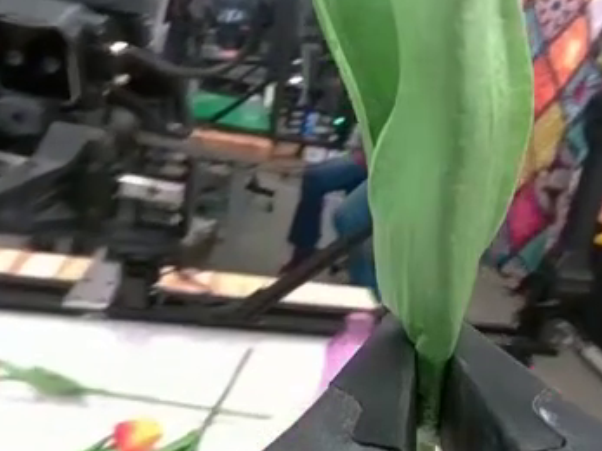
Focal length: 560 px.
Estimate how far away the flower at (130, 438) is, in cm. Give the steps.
Actual size ≈ 3.9 cm
Opposite edges: (113, 438), (158, 438)
Size in pixels = 158 - 113 = 45 px
Depth = focal length · actual size / size in pixels = 560 · 3.9 / 45 = 48.5 cm
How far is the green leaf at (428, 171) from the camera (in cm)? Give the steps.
Actual size ≈ 2.3 cm
Opposite edges: (372, 164), (513, 182)
Size in pixels = √((513 - 372)² + (182 - 164)²) = 142 px
Depth = focal length · actual size / size in pixels = 560 · 2.3 / 142 = 9.1 cm
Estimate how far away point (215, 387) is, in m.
0.65
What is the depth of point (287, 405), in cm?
65.0
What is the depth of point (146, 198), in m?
0.31
